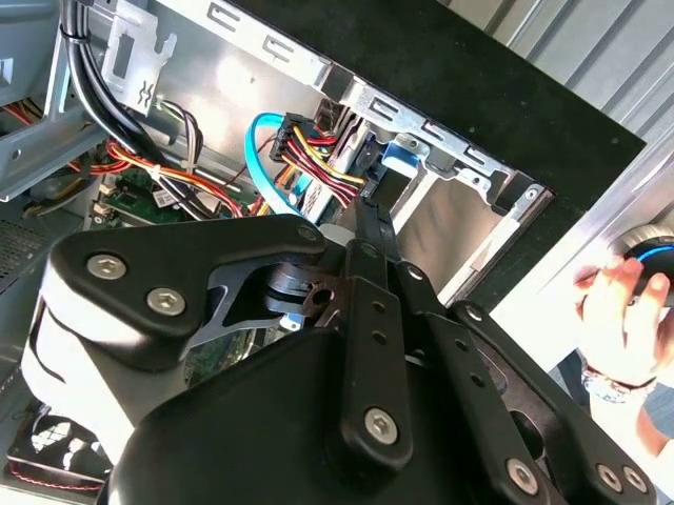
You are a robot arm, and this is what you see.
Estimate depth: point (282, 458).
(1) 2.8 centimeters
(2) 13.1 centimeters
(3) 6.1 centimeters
(3)
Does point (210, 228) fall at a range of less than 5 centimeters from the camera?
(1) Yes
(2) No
(2)
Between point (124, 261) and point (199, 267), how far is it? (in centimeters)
1.4 centimeters
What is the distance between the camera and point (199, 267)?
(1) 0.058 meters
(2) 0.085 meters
(2)
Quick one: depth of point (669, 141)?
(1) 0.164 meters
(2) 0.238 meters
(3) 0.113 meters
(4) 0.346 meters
(4)
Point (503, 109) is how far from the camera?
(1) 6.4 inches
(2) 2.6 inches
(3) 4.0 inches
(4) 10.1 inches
(1)
